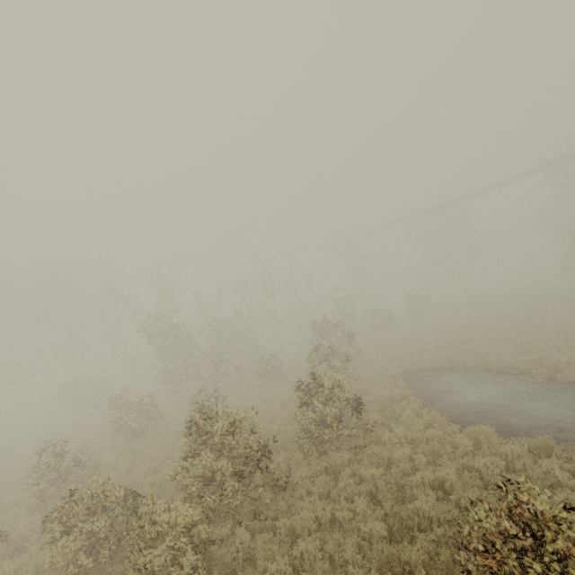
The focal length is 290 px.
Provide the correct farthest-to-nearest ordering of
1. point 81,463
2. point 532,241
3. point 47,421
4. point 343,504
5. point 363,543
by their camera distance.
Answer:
point 532,241, point 47,421, point 81,463, point 343,504, point 363,543

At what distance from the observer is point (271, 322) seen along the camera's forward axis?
99.8ft

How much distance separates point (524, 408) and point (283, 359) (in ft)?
52.7

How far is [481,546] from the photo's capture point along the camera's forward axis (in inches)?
153

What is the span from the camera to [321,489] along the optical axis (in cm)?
827

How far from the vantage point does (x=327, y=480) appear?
328 inches

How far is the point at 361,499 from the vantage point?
764 cm

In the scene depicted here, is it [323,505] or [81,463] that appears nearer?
[323,505]

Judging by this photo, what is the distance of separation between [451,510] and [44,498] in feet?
44.2

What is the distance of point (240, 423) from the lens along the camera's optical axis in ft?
27.6

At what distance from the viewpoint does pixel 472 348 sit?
17.7 m

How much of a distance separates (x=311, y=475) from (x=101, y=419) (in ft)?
52.4

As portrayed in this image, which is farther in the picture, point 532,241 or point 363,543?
point 532,241

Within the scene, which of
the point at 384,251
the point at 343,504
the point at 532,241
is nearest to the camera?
the point at 343,504

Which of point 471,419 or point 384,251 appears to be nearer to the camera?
point 471,419

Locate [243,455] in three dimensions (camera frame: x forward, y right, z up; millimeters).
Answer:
(8734, -1351, -5091)

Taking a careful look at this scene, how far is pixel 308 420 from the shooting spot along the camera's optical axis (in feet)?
33.2

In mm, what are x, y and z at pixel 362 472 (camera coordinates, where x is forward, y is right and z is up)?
(8453, 2206, -5428)

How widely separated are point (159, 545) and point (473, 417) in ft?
36.6

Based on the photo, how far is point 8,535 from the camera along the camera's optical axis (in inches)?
356
